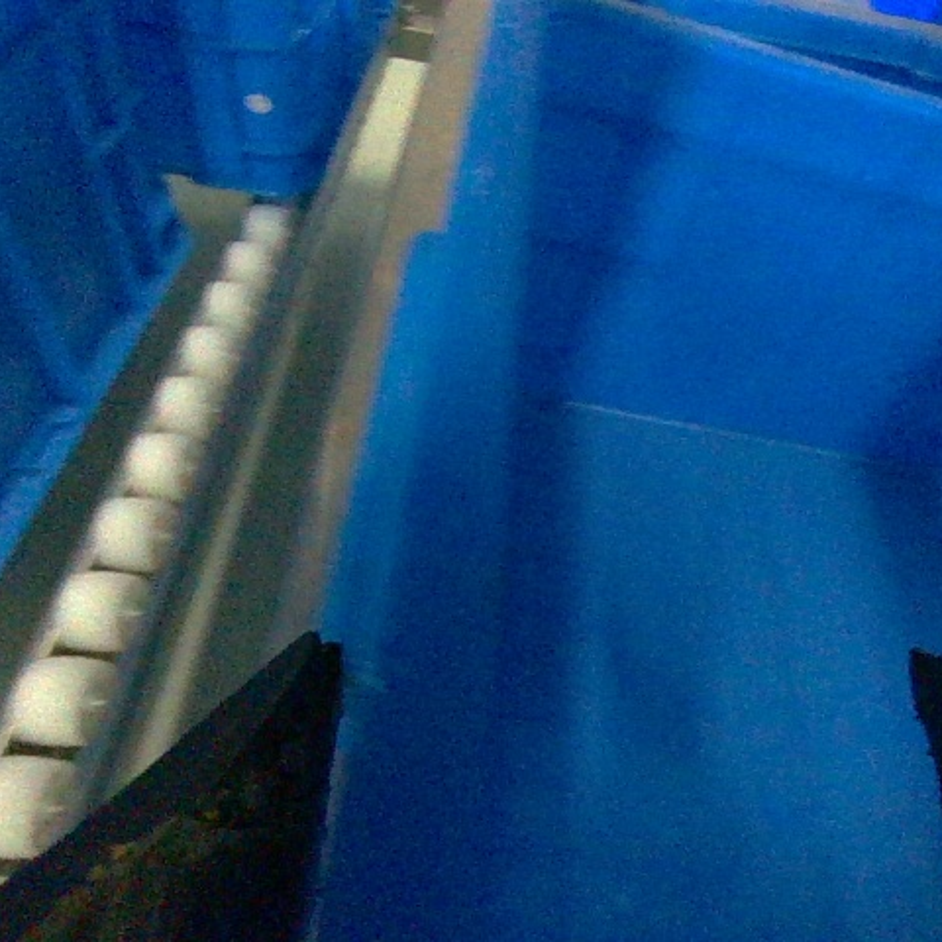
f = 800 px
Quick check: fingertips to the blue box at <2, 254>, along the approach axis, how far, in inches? About 8.0 in
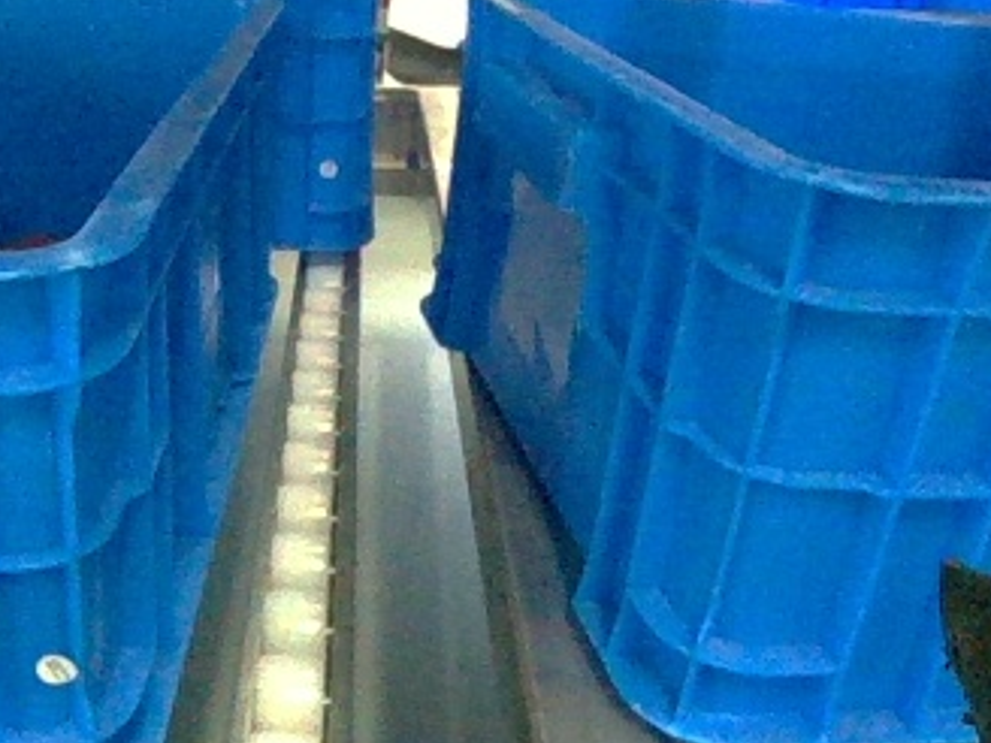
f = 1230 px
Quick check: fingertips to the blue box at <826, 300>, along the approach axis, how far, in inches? About 6.6 in
